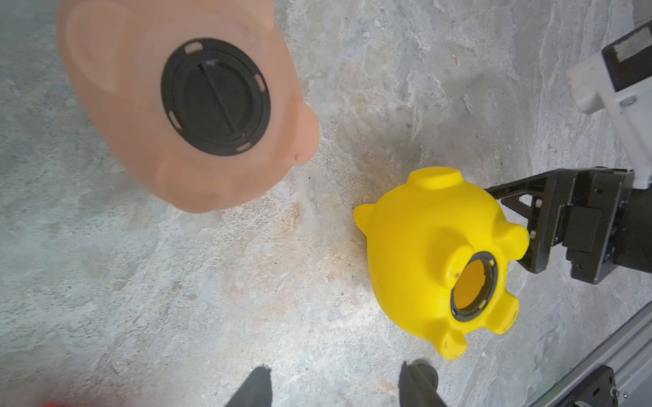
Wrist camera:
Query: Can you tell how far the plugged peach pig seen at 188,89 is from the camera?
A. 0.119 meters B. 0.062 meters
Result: A.
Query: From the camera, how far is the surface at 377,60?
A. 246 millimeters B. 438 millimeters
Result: A.
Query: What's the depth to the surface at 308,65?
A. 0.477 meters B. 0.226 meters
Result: B.
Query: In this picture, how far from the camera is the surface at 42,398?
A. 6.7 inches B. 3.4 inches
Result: A.
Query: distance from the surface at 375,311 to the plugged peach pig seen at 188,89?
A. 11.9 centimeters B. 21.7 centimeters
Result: B.
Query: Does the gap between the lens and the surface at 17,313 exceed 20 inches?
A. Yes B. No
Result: B.
